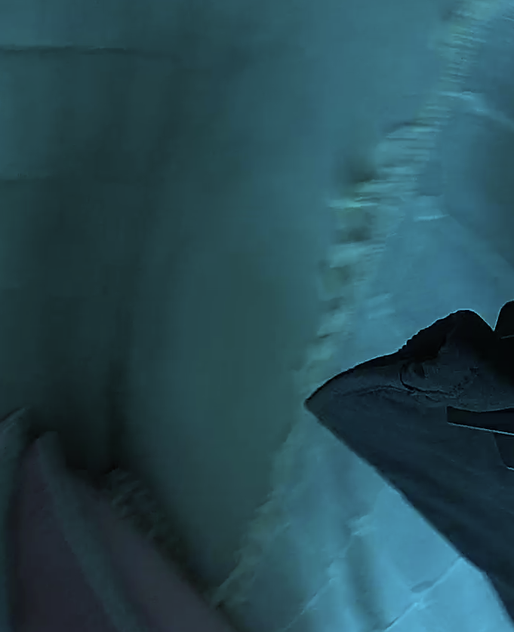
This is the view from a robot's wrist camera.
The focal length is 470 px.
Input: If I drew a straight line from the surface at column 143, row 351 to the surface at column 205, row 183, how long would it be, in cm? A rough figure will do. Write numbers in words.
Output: Twenty-four centimetres.
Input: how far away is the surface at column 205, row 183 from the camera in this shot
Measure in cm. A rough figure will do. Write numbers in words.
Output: Forty-three centimetres.
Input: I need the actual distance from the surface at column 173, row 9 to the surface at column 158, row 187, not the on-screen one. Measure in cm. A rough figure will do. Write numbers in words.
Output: Nineteen centimetres.
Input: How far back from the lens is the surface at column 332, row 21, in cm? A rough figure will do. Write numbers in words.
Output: Twenty-nine centimetres.
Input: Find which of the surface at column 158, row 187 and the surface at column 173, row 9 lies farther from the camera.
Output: The surface at column 158, row 187.
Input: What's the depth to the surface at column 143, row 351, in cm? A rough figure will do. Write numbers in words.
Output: Fifty-eight centimetres.
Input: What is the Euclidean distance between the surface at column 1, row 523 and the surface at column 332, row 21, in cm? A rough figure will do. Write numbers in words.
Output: Sixty-two centimetres.
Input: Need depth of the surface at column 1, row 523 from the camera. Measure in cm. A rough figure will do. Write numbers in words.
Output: Forty-eight centimetres.
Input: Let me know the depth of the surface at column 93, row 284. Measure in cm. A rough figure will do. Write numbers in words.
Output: Fifty-two centimetres.
